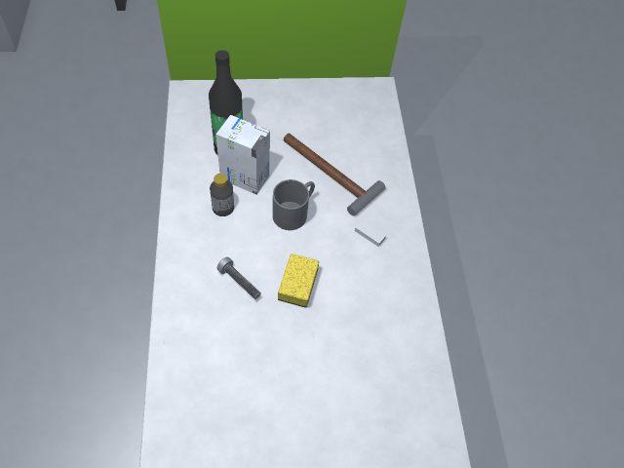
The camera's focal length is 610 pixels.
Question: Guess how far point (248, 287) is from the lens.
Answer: 1.3 metres

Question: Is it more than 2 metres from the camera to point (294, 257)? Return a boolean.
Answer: false

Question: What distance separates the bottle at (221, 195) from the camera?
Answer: 1.4 metres

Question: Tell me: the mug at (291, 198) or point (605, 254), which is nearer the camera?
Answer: the mug at (291, 198)

